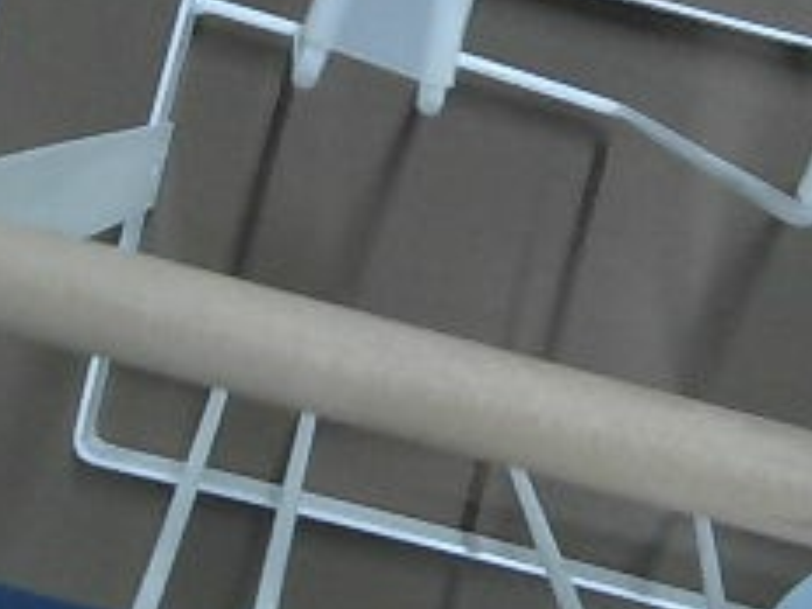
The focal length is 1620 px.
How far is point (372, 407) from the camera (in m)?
0.20
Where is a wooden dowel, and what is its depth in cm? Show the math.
Position in the image: (477, 400)
Edge pixels: (733, 523), (761, 418)
Size in pixels = √((761 - 733)² + (523 - 418)²) = 109 px
Actual size ≈ 1.3 cm
Depth = focal length × actual size / size in pixels = 1620 × 1.3 / 109 = 19.3 cm
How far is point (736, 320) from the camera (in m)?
0.36
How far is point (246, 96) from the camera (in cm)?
36.4
